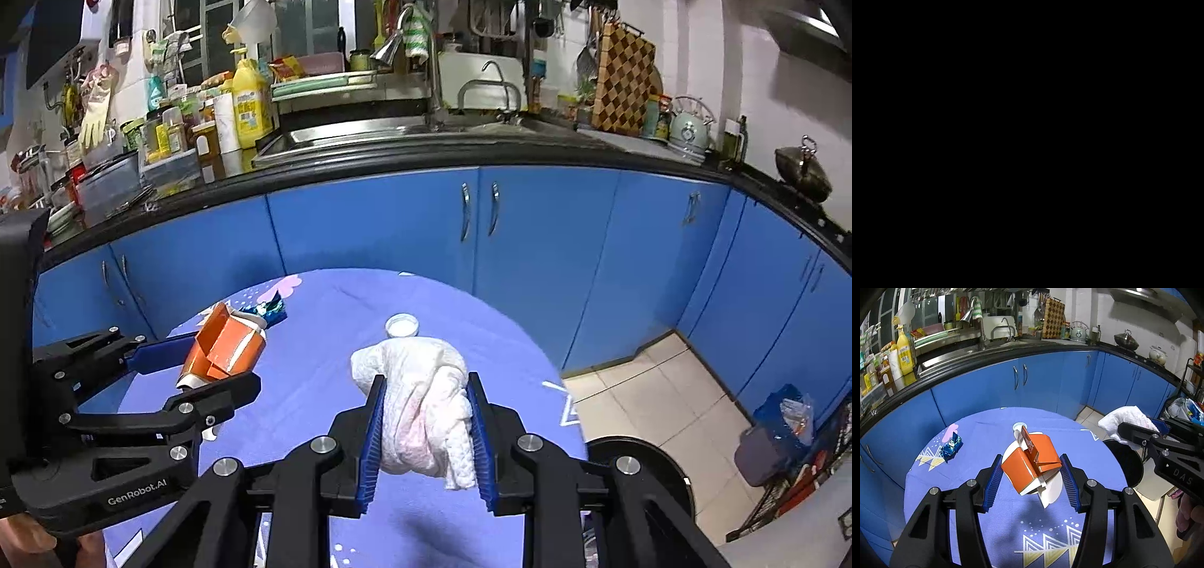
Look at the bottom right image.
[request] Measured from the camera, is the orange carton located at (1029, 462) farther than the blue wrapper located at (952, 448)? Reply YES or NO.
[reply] NO
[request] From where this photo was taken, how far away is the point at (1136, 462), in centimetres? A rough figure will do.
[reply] 39 centimetres
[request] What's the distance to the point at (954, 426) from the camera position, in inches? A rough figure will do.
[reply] 15 inches
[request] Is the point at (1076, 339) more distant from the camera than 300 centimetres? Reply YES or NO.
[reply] NO
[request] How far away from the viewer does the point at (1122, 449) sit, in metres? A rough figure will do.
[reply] 0.45 metres
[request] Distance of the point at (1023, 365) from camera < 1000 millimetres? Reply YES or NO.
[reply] YES
